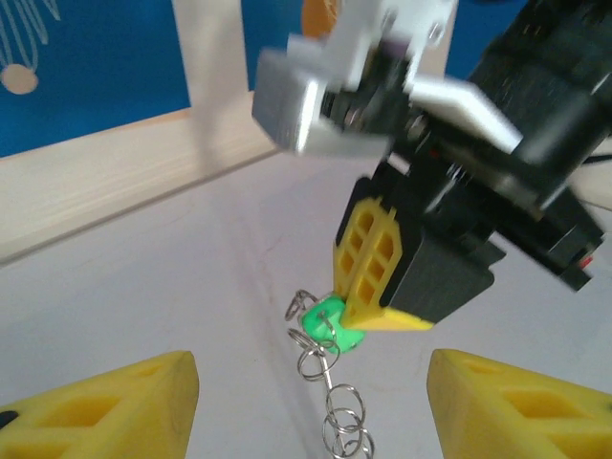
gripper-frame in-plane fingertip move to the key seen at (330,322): right 0.9 centimeters; down 4.4 centimeters
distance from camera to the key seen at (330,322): 17.6 centimeters
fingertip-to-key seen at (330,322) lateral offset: right 0.9 centimeters
